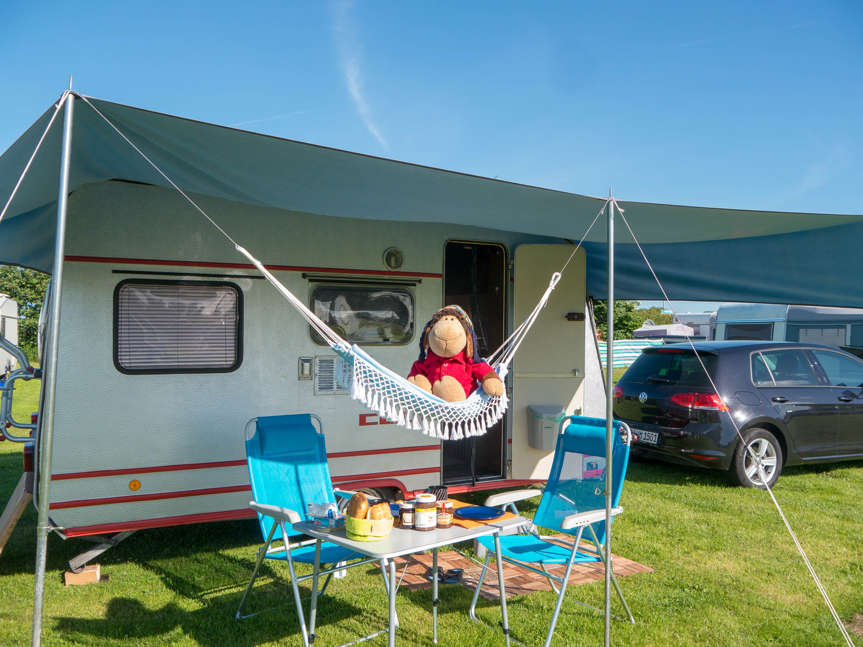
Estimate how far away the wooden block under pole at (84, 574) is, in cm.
375.4
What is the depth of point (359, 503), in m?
2.760
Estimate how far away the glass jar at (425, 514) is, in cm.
291.8
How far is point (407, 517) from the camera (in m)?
2.979
